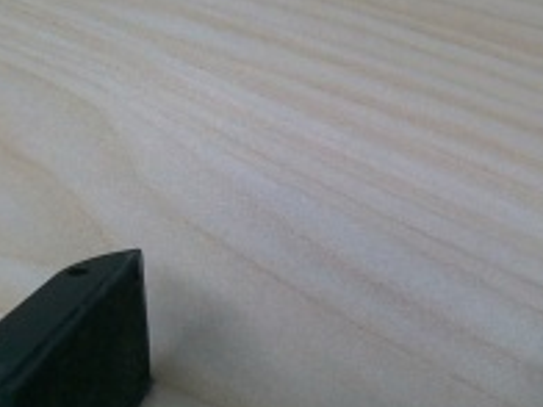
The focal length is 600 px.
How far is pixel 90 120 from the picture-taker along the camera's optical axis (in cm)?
13.2

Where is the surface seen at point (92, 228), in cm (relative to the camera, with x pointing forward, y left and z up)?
(11.8, 3.4, -0.5)

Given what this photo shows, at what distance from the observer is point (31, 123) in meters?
0.133

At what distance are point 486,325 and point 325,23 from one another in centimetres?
8.0

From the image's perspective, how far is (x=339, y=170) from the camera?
121mm

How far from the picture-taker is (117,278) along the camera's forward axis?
80mm

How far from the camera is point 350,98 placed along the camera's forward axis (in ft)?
0.427

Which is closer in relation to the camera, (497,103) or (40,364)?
(40,364)

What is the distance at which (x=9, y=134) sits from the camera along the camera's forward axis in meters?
0.132

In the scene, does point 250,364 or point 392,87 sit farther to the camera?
point 392,87

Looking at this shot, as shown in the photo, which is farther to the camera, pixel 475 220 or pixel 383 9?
pixel 383 9

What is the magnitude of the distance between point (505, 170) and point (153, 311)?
7.3 centimetres

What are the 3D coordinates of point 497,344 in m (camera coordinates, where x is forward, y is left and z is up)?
(0.098, -0.039, -0.024)

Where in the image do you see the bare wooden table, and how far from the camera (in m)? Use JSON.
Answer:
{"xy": [369, 87], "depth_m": 0.131}

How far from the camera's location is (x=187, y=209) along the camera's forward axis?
0.118 m

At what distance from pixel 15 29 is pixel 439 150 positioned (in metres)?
0.102

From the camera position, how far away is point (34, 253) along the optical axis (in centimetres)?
11.6

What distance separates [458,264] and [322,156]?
0.115 ft
